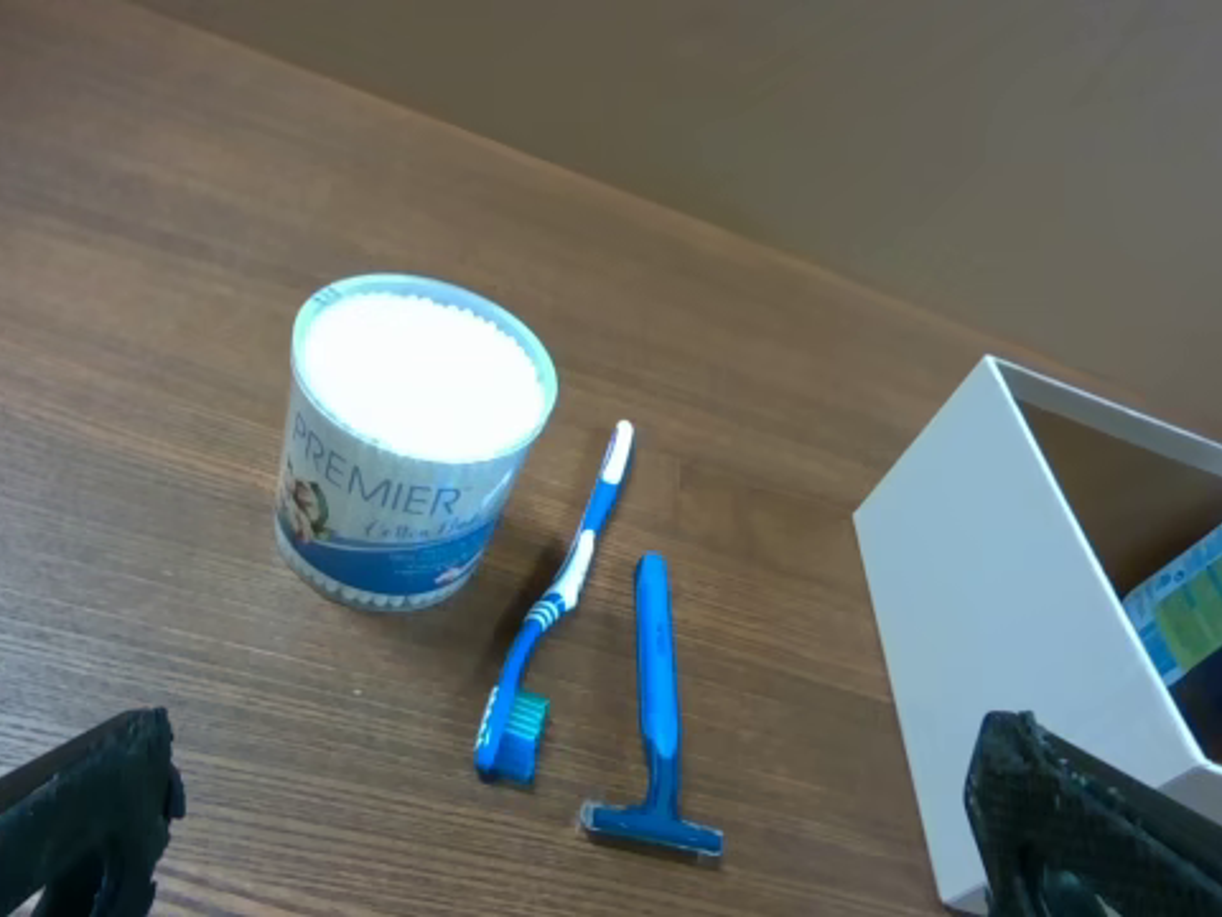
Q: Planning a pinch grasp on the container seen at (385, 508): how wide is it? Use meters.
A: 0.068 m
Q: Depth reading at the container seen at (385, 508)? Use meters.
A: 0.238 m
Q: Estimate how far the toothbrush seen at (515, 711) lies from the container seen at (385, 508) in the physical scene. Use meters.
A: 0.074 m
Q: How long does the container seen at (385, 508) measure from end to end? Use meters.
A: 0.108 m
